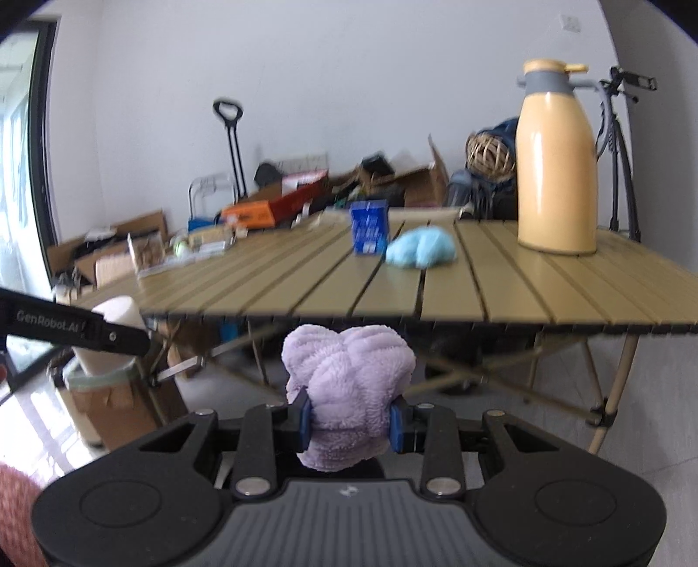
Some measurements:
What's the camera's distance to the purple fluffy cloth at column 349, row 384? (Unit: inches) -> Around 5 in.
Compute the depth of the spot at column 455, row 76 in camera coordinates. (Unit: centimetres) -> Around 101 cm.
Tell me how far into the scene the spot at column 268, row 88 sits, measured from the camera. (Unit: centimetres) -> Around 119 cm.
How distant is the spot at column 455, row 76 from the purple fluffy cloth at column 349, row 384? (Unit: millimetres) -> Around 1403 mm.
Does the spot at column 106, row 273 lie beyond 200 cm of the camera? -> No.
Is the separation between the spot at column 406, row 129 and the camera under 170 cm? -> Yes.
